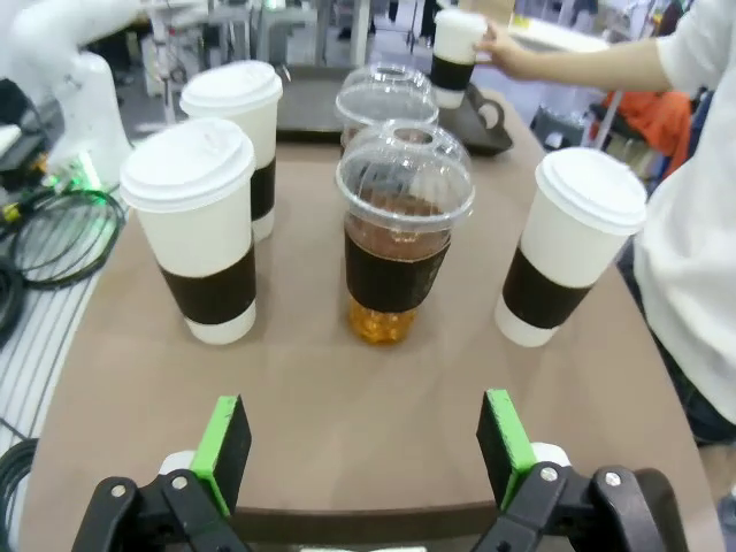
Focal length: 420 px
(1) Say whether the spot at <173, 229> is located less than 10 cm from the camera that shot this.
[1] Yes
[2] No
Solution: 2
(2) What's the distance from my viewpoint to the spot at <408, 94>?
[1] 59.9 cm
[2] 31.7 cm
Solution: 2
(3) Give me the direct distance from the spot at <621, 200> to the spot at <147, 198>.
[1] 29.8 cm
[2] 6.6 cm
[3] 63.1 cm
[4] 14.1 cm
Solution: 1
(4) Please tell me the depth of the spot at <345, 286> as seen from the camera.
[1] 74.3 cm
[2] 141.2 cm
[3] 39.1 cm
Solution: 3
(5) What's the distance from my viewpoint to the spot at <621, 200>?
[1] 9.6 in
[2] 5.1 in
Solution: 1
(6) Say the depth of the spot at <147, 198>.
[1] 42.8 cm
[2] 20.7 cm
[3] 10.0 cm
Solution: 2
